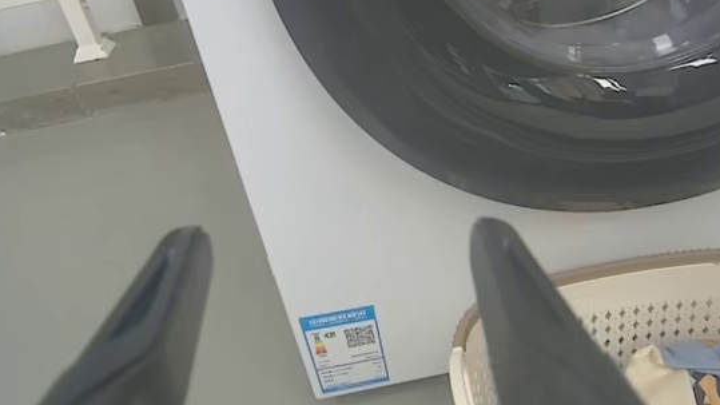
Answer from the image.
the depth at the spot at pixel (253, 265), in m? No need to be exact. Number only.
0.81

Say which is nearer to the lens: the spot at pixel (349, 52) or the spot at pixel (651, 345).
spot at pixel (349, 52)

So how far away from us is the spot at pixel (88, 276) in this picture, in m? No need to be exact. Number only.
0.85

